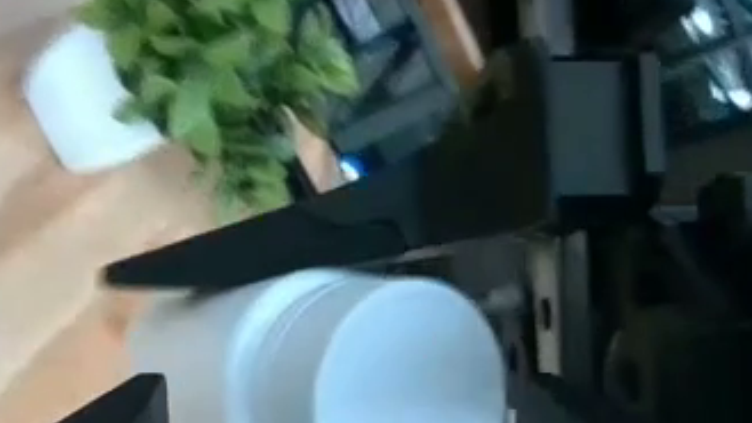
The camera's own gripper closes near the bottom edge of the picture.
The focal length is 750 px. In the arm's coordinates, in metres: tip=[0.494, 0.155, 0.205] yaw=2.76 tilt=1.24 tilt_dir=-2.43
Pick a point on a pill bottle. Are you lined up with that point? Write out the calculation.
Pill bottle: at (330, 394)
Where the gripper would land if lowered vertically: (360, 411)
Offset right in the image ≈ -0.007 m
Offset up in the image ≈ 0.001 m
Image right, in the arm's axes = (cos(yaw), sin(yaw)) = (cos(2.76), sin(2.76)) = (-0.928, 0.372)
Image up, in the arm's axes = (-sin(yaw), cos(yaw)) = (-0.372, -0.928)
Move = offset right * image right + offset up * image up = -0.007 * (-0.928, 0.372) + 0.001 * (-0.372, -0.928) = (0.006, -0.004) m
Target = tip + move = (0.494, 0.155) + (0.006, -0.004) = (0.500, 0.151) m
Distance to move = sqrt(0.006^2 + (-0.004)^2) = 0.007 m
Lined up (within 0.02 m)? 0.007 < 0.02, so yes
